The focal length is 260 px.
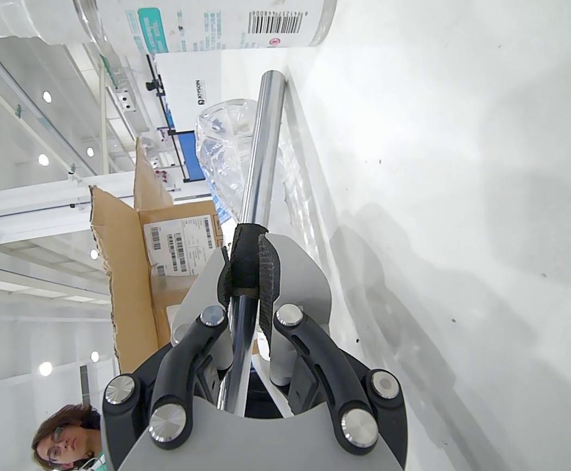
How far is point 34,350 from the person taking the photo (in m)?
4.05

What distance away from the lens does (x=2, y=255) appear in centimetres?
376.7

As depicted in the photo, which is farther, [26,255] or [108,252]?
[26,255]

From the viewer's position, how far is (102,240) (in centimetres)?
26.0

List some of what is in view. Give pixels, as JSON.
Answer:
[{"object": "metal rod", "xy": [265, 147]}]

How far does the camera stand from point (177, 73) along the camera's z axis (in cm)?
312.7

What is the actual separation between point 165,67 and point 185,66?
229 millimetres

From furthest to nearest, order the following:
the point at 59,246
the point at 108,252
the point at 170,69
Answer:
the point at 59,246
the point at 170,69
the point at 108,252

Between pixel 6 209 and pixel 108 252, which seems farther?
pixel 6 209

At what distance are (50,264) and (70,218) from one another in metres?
1.83

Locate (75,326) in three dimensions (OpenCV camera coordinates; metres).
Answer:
(-4.381, 1.894, 5.026)

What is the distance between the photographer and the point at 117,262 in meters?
0.28

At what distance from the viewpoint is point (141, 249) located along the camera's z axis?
35.6 centimetres

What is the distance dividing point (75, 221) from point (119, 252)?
4408mm

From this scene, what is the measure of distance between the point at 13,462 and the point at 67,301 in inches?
107.68

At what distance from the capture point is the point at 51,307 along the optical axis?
4.54 metres

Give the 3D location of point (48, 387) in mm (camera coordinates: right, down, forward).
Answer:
(-4212, 2688, 4111)

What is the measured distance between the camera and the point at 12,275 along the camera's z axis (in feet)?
11.97
